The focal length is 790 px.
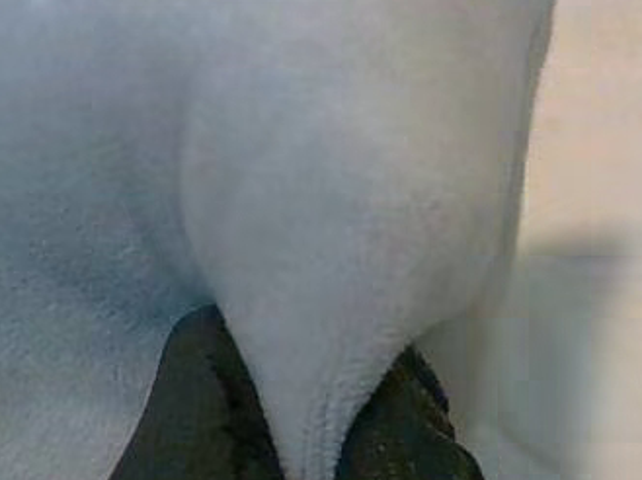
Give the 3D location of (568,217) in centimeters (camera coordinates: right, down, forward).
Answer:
(11.9, -1.0, 40.6)

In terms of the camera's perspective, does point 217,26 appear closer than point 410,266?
No

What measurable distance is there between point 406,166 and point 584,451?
25.3cm

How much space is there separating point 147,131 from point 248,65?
17 millimetres

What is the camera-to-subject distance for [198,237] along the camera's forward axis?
0.089m

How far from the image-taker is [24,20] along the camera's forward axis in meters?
0.114

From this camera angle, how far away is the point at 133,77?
10.0cm

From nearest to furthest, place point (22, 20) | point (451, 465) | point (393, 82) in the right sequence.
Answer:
1. point (451, 465)
2. point (393, 82)
3. point (22, 20)

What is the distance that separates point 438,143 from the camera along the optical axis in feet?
0.270

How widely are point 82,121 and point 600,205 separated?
346mm

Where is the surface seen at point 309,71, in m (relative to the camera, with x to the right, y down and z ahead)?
(-0.002, -0.018, 0.087)

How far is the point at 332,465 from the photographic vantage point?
6.6cm

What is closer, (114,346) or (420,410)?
(420,410)

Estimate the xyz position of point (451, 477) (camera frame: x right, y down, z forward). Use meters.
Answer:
(0.010, 0.019, 0.065)

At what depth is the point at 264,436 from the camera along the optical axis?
0.220 feet

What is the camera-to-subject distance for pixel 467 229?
77 mm

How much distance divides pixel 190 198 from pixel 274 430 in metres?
0.033

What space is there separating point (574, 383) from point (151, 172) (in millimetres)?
265

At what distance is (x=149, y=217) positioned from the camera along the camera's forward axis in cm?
9.9

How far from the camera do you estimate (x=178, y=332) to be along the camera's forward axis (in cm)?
7.9

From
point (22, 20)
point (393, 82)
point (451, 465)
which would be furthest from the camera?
point (22, 20)

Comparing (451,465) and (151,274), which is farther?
(151,274)
